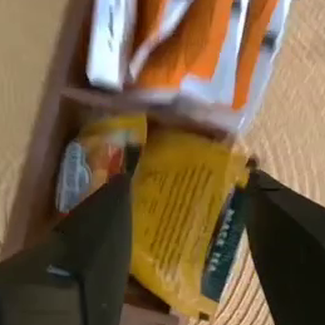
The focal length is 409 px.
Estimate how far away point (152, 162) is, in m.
0.16
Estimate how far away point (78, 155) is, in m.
0.17
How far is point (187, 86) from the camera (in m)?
0.14
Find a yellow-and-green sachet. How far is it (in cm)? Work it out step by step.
Position in the image: (191, 222)
Edges: (157, 295), (209, 139)
Apparent size = √((209 − 157)² + (295 − 139)²) = 164 px
Real size ≈ 6.1 cm
Distance from the camera = focal length × real size / apparent size = 409 × 6.1 / 164 = 15.2 cm
